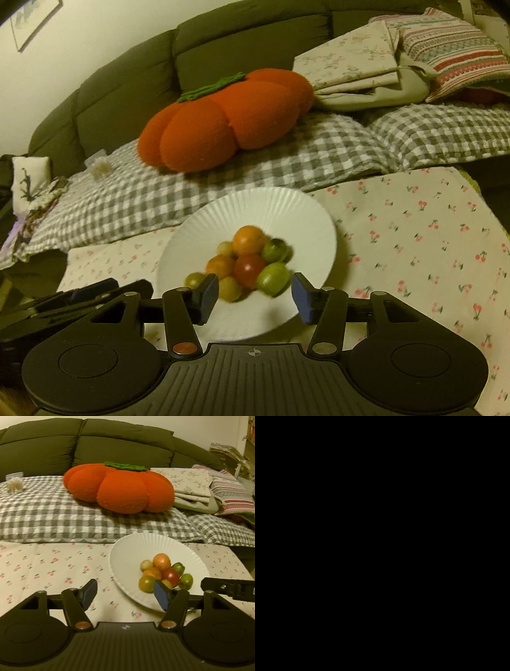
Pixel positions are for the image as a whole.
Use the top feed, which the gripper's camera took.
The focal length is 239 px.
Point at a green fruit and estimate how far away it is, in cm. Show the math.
Position in the image: (273, 277)
Edge pixels: (262, 291), (284, 264)
Span in the image = √((284 − 262)² + (291 − 264)²) = 35 px
Real span ≈ 3.3 cm
Distance from the camera = focal length × real span / span in the image = 239 × 3.3 / 35 = 22.5 cm
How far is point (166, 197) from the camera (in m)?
0.39
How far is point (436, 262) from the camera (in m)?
0.20
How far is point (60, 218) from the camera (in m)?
0.51
